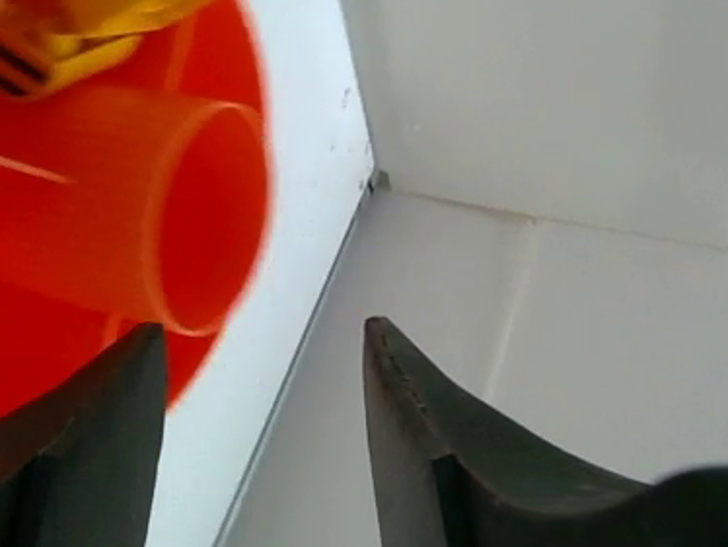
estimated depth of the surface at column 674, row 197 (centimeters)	65.9
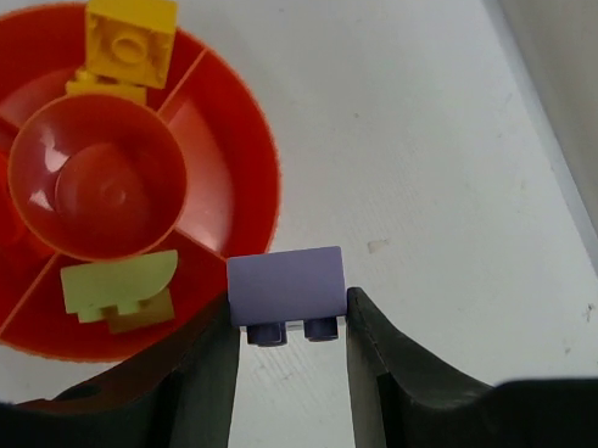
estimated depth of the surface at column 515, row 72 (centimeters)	39.0
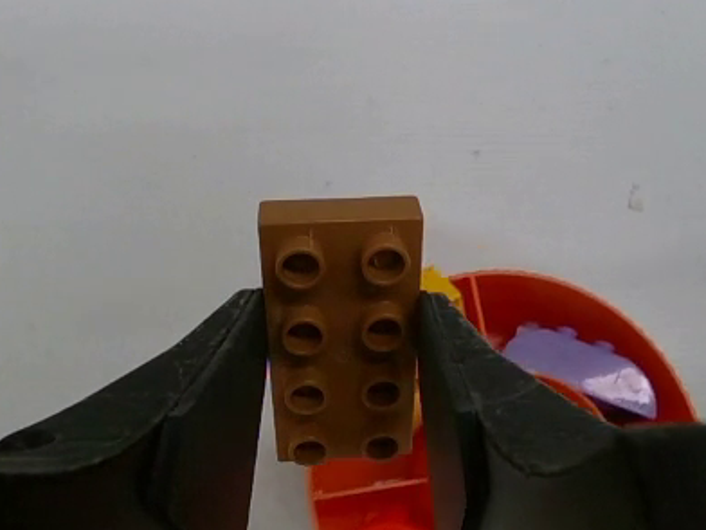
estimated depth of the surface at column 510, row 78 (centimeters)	41.5
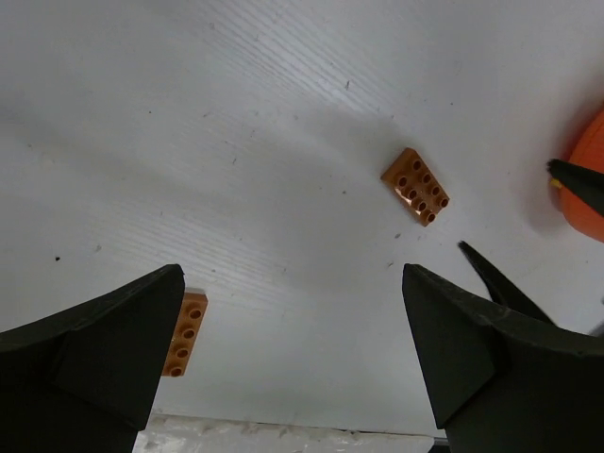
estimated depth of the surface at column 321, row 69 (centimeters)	22.7
